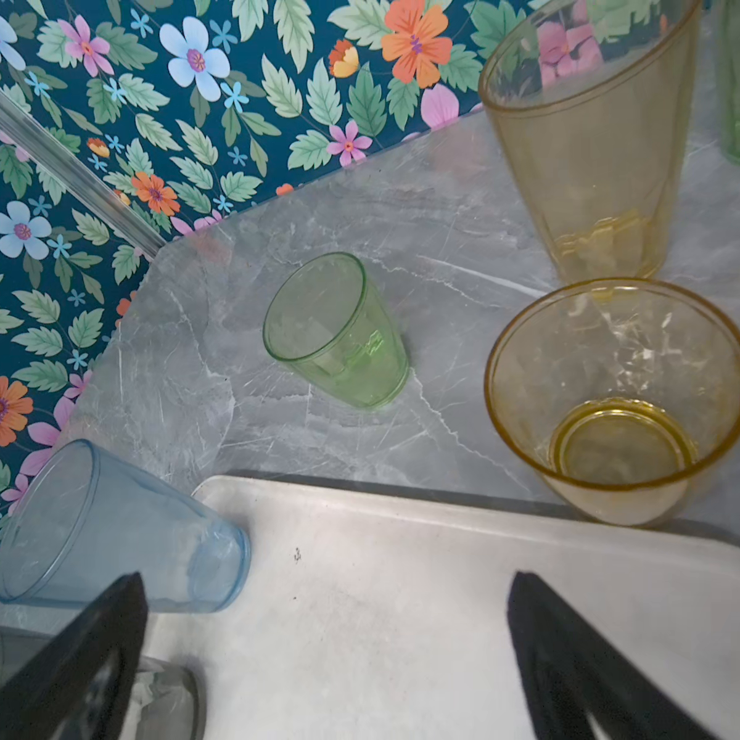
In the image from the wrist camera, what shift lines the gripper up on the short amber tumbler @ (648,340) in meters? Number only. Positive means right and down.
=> [0.141, -0.013]
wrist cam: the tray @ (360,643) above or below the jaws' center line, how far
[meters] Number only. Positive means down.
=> 0.159
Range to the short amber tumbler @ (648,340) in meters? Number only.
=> 0.178
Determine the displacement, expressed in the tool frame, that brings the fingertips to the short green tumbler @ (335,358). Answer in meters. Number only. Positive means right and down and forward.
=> [0.011, 0.031, 0.171]
